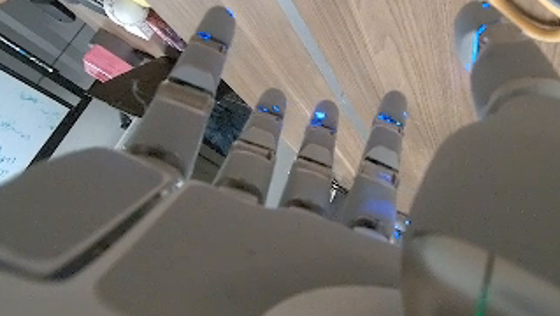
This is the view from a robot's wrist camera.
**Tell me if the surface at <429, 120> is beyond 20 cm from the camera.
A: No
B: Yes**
B

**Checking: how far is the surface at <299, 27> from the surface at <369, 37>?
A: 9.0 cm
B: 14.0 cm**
A

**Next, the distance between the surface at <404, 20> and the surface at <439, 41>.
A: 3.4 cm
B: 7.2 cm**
A

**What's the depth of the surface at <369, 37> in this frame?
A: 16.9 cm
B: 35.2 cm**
B

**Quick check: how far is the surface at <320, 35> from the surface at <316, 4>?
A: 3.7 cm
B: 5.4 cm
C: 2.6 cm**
B

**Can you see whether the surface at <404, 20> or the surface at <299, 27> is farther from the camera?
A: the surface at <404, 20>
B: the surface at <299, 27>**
B

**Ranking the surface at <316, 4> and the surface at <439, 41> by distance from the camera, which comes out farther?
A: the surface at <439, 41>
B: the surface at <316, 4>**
B

